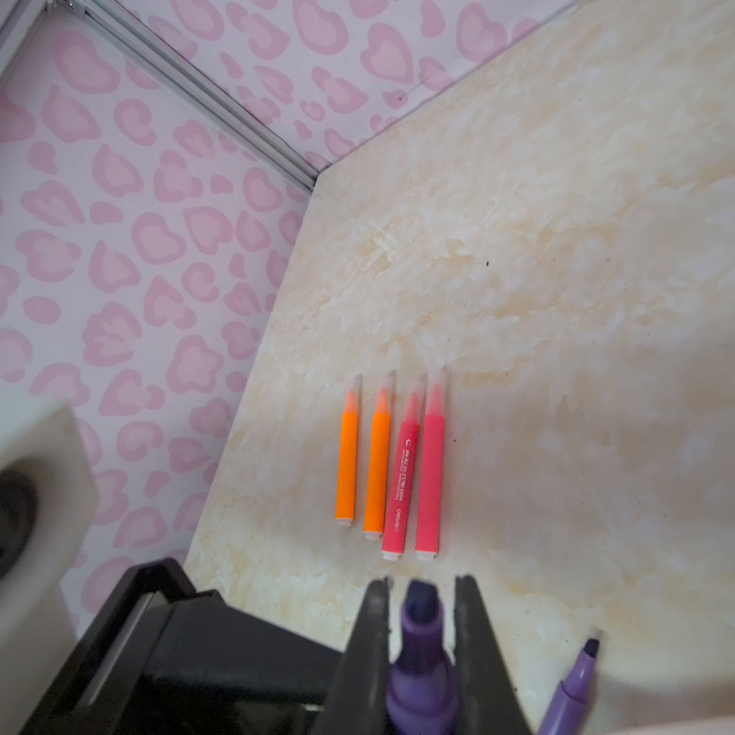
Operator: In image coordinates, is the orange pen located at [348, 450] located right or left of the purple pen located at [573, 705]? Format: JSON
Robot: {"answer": "left"}
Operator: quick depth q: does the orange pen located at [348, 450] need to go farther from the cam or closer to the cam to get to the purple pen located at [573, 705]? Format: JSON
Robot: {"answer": "closer"}
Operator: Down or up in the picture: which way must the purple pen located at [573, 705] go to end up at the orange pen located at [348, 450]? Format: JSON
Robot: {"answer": "up"}
